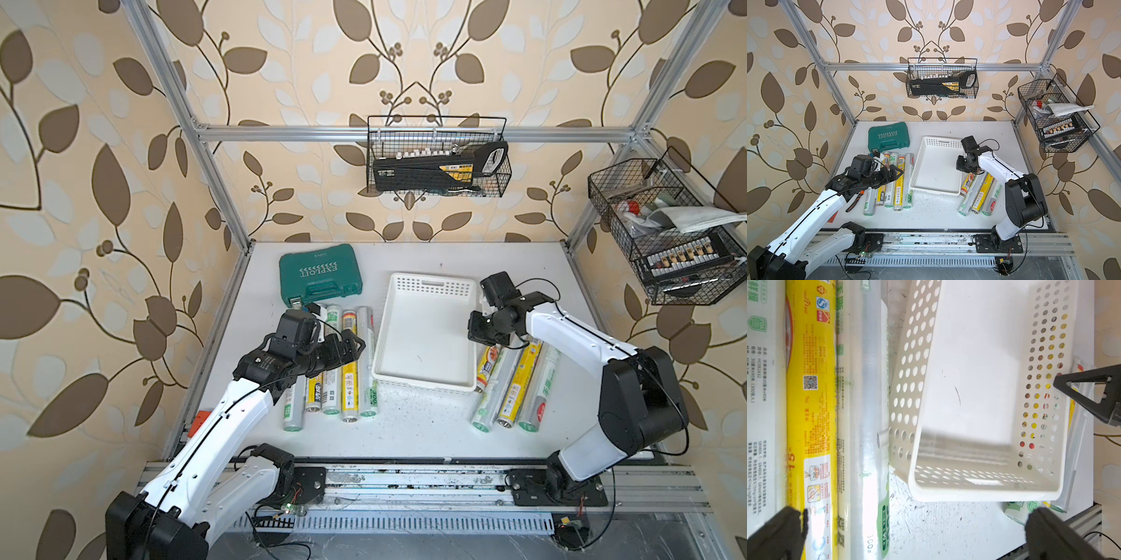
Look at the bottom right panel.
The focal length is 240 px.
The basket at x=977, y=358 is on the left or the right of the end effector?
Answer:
Right
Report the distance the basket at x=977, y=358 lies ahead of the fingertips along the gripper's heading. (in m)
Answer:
0.277m
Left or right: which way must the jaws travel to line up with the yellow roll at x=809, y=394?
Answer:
Left
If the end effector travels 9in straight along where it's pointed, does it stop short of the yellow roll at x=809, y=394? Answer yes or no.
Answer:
No
